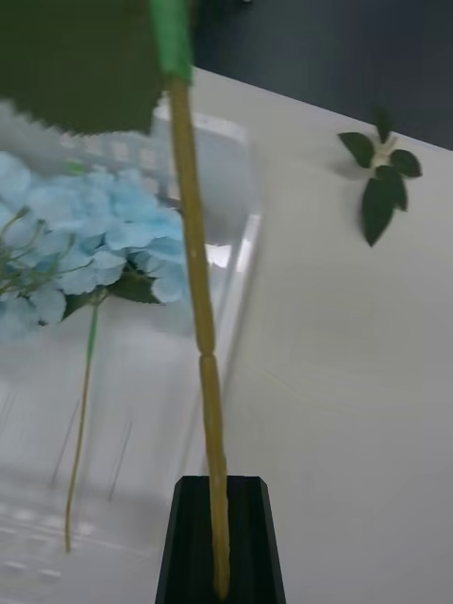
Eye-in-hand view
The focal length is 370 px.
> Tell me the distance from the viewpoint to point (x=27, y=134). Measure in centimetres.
32.5 cm.
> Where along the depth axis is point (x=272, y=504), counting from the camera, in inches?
13.2 in.
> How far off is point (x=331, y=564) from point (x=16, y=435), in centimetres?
30.3 cm.
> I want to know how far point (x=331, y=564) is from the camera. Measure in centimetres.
32.9 cm.
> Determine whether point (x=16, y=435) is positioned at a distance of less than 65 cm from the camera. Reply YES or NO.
YES.
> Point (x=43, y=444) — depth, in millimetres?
321 mm.
